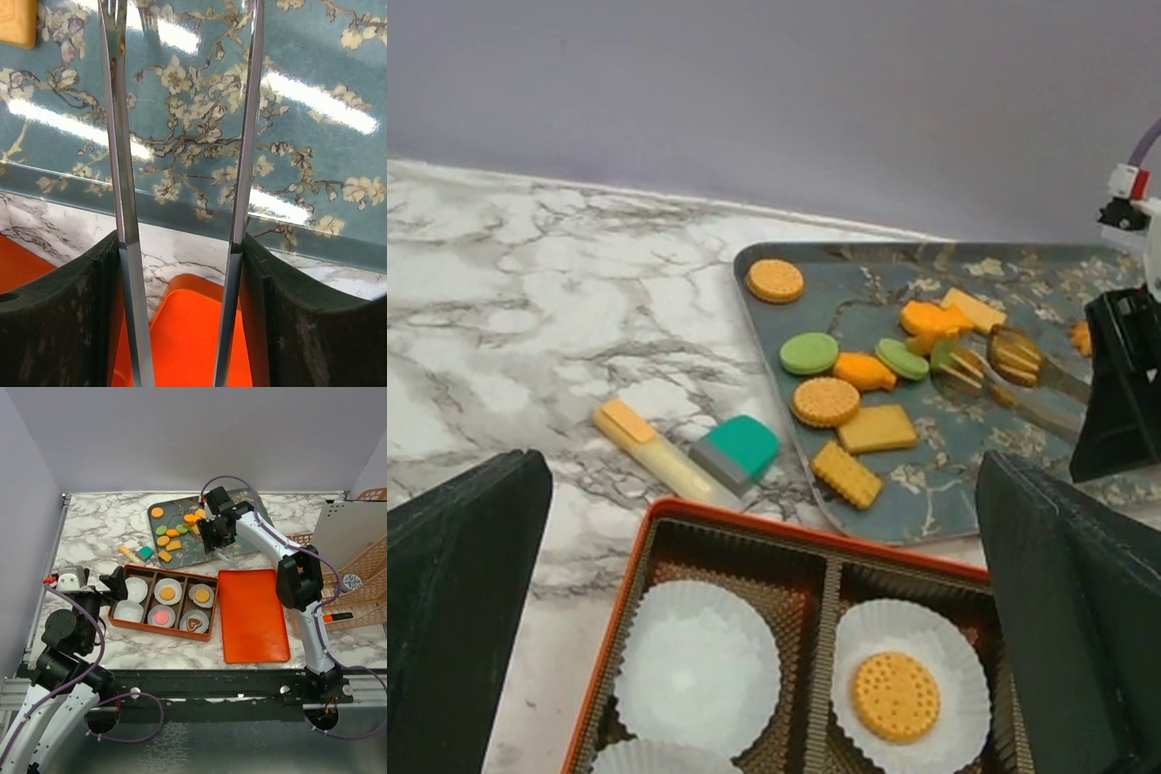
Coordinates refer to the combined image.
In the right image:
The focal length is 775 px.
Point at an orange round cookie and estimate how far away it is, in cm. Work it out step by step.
Location: (898, 696)
Endpoints: (895, 652), (895, 743)
Size in pixels = 743 - 652 = 91 px
Real size ~ 4.7 cm
Depth = focal length * real size / size in pixels = 775 * 4.7 / 91 = 40.0 cm
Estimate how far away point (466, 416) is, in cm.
50.0
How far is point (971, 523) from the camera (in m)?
0.524
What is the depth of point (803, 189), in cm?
74.1
